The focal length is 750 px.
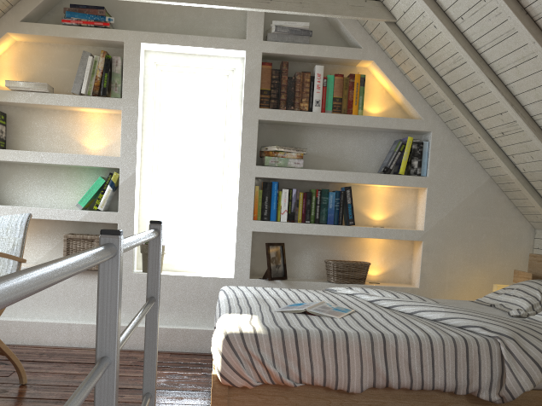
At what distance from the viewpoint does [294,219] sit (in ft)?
14.9

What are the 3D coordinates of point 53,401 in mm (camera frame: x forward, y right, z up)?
(3146, -934, -848)

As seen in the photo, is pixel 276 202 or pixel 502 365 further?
pixel 276 202

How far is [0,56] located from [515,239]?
3.28 metres

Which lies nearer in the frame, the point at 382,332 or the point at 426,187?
the point at 382,332

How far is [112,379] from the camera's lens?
1127 millimetres

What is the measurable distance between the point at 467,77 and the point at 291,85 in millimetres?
1139

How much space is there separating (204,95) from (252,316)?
227 cm

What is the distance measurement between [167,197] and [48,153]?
79 cm

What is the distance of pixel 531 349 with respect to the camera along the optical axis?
8.66ft

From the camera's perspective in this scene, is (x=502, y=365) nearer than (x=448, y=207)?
Yes

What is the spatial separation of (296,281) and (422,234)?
817 mm

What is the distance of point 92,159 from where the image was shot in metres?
4.43

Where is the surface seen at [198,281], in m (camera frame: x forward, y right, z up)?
(4.47, -0.43, -0.47)

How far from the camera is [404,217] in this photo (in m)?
4.75

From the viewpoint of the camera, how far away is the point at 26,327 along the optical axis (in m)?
4.33

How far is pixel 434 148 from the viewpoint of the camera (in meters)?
4.56

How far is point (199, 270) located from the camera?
15.3 feet

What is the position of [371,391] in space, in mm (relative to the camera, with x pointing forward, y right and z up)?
(2704, 372, -692)

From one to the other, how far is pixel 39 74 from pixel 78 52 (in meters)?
0.27

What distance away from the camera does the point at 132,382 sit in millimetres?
3556
